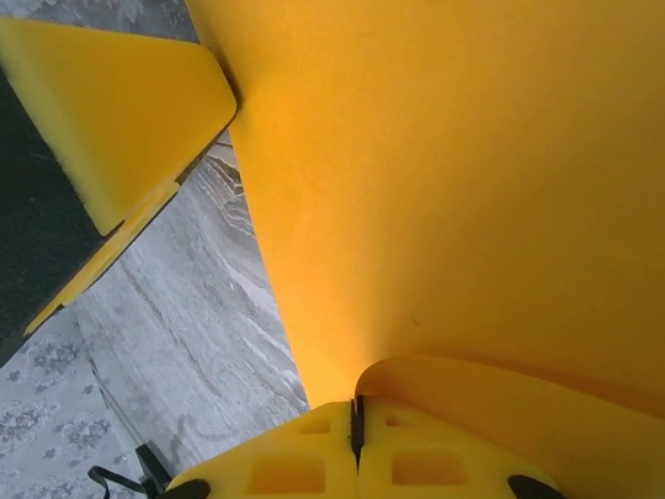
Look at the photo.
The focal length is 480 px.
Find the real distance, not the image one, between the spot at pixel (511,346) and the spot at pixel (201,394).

18.5 cm

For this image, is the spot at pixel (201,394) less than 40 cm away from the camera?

Yes

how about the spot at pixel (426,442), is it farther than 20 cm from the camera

No

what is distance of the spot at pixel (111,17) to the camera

14.5 cm

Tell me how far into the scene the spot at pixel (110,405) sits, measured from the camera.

61.5 cm

